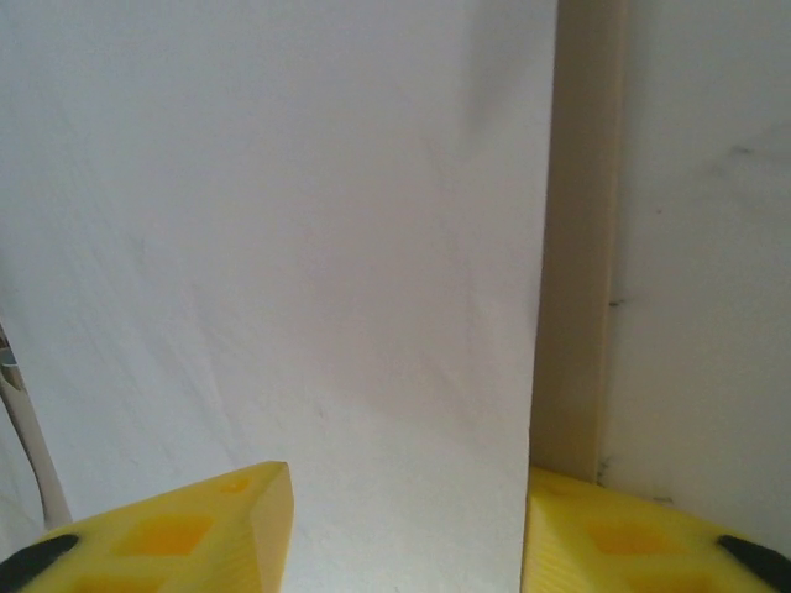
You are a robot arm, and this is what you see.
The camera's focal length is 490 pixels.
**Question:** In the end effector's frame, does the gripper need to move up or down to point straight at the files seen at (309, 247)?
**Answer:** Shift up.

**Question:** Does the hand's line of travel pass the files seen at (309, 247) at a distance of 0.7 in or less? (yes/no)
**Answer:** no

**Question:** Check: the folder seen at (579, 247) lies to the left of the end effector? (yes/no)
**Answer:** no

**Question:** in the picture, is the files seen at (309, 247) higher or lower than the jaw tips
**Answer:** The files seen at (309, 247) is higher in the picture.

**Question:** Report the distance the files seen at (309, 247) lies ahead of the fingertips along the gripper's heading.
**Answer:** That'd be 2.5 cm.

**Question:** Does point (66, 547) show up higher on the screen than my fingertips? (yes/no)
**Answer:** No.

